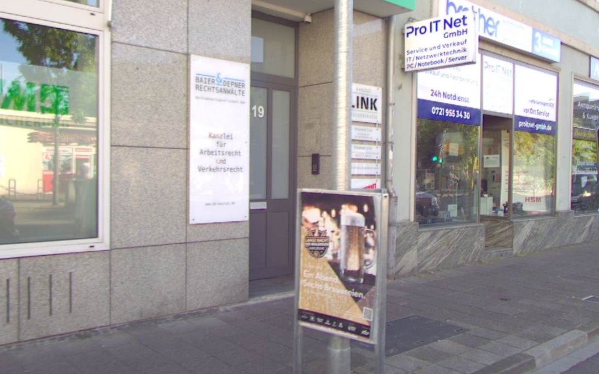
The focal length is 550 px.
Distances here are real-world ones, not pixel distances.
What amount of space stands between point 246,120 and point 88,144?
2.33m

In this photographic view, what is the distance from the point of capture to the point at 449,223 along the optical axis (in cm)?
819

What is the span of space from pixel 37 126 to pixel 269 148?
3043 millimetres

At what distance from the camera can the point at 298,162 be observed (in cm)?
708

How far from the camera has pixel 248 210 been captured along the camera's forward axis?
5.66m

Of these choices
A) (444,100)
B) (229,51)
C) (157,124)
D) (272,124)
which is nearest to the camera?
(157,124)

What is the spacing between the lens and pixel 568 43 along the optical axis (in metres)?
10.9

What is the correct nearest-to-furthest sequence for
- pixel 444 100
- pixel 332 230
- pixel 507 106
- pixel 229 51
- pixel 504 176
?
pixel 332 230, pixel 229 51, pixel 444 100, pixel 507 106, pixel 504 176

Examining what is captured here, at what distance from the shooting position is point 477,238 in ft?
28.5

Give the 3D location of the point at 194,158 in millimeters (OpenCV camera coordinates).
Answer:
(-1017, -261, 5220)

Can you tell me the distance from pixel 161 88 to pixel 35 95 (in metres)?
1.11

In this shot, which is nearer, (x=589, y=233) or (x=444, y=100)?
(x=444, y=100)

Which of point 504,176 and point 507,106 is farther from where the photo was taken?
point 504,176

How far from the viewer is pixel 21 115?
4194 mm

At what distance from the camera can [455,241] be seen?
828cm

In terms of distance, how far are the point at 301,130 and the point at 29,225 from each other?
12.1 feet

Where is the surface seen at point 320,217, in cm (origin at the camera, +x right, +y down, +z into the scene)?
(13, 19, 361)

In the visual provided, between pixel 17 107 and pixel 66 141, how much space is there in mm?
445

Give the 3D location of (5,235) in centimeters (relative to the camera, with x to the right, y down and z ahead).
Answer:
(-226, 36, 413)

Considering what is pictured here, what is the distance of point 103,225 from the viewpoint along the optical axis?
4.58m

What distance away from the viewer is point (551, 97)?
10552 mm

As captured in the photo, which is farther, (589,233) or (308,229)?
(589,233)

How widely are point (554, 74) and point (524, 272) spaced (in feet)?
15.3
